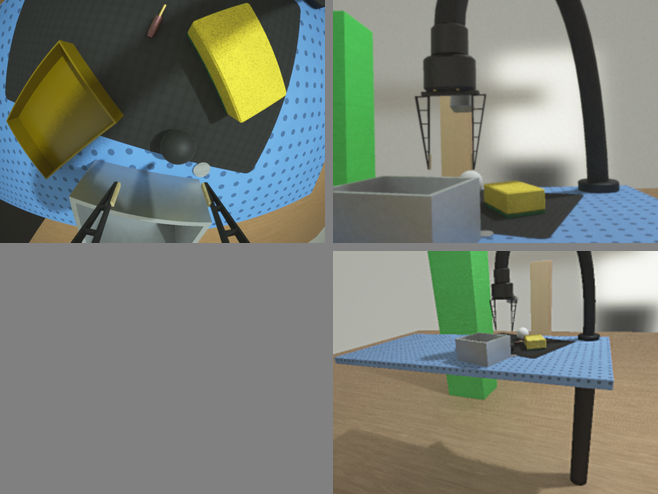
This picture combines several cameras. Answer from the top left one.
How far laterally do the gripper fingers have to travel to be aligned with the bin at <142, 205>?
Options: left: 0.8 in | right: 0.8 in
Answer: left: 0.8 in
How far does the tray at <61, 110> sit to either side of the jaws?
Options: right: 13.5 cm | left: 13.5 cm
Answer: left: 13.5 cm
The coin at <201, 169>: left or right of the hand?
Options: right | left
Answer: right
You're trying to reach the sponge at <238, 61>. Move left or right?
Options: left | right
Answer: right
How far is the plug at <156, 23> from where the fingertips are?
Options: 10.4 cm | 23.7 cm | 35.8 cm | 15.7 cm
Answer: 15.7 cm
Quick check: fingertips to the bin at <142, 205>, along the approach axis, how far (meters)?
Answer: 0.020 m
